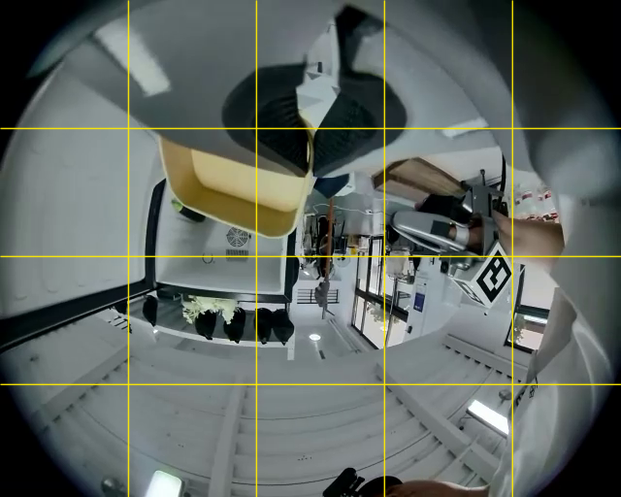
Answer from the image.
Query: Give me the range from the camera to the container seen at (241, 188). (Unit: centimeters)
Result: 15.0 centimetres.
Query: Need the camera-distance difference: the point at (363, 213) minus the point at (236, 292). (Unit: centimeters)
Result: 245.0 centimetres.
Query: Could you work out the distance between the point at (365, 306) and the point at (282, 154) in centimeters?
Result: 645.3 centimetres.
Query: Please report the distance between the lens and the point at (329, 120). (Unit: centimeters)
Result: 8.2 centimetres.
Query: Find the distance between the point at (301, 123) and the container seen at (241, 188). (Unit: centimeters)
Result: 9.4 centimetres.
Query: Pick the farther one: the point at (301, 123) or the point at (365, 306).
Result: The point at (365, 306).
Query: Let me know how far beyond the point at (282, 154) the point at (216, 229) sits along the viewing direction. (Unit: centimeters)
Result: 45.1 centimetres.
